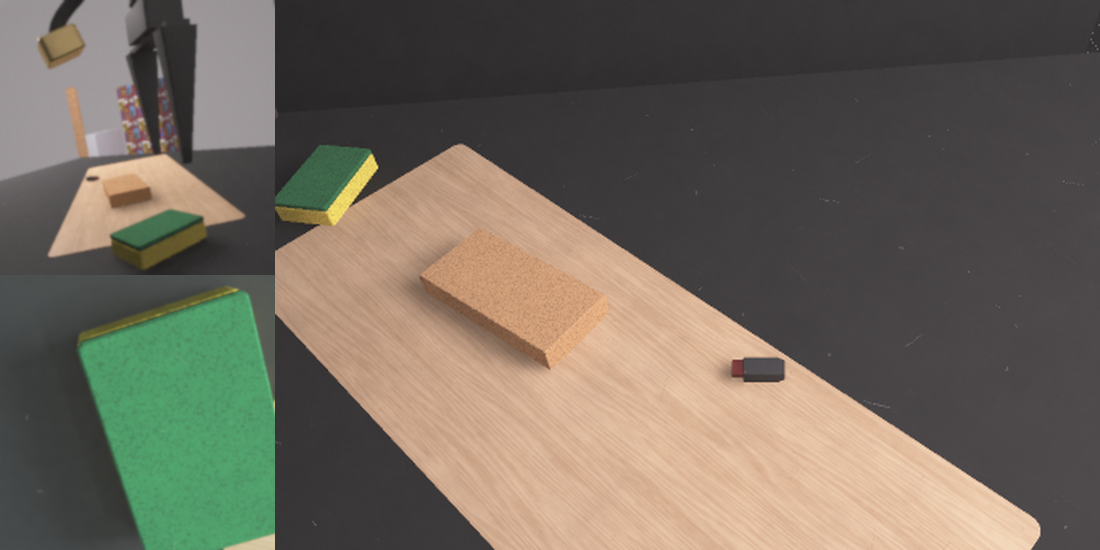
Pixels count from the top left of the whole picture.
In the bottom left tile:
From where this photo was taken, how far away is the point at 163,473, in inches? 8.4
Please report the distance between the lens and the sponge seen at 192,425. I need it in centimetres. 20.8
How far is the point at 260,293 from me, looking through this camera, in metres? 0.223
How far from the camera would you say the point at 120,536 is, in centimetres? 25.0
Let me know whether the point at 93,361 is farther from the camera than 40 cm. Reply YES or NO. NO
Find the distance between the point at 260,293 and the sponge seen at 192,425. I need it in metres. 0.061
